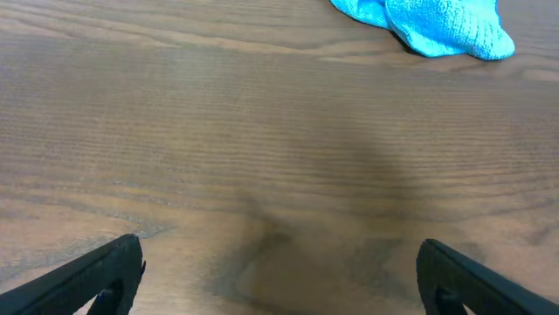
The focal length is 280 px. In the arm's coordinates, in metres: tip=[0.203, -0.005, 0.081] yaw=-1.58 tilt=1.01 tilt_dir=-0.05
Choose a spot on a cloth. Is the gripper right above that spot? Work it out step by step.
Cloth: pixel (447, 27)
Going straight down, the gripper lands at: (267, 296)
Offset right in the image ≈ 0.174 m
Offset up in the image ≈ 0.240 m
Image right, in the arm's axes = (cos(yaw), sin(yaw)) = (cos(-1.58), sin(-1.58)) = (-0.009, -1.000)
Image up, in the arm's axes = (-sin(yaw), cos(yaw)) = (1.000, -0.009)
Move = offset right × image right + offset up × image up = 0.174 × (-0.009, -1.000) + 0.240 × (1.000, -0.009) = (0.238, -0.176) m
New position = tip + move = (0.203, -0.005) + (0.238, -0.176) = (0.441, -0.181) m
Distance to move = √(0.238² + (-0.176)²) = 0.296 m
Lined up (within 0.02 m)? 0.296 ≥ 0.02, so no
